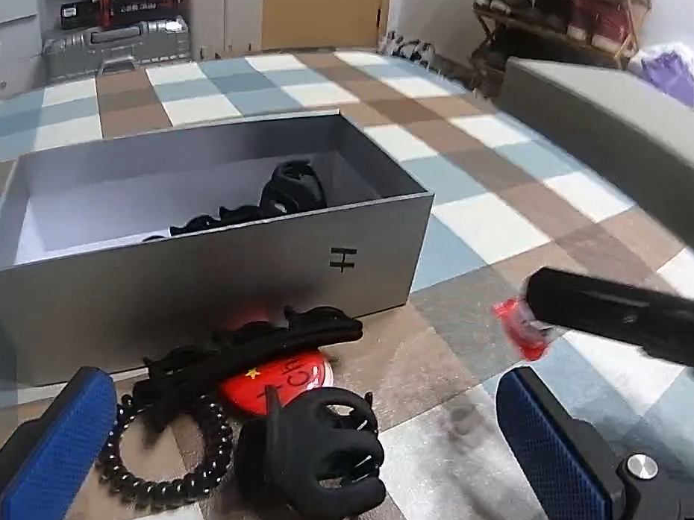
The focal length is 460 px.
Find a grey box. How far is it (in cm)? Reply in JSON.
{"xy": [78, 285], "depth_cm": 14.8}
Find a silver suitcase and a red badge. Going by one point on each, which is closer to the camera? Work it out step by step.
Silver suitcase: at (86, 52), depth: about 120.5 cm
Red badge: at (294, 375), depth: about 17.5 cm
Comparison: 17.5 < 120.5
Answer: red badge
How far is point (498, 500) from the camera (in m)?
0.143
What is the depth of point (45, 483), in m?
0.068
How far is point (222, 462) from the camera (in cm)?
14.8
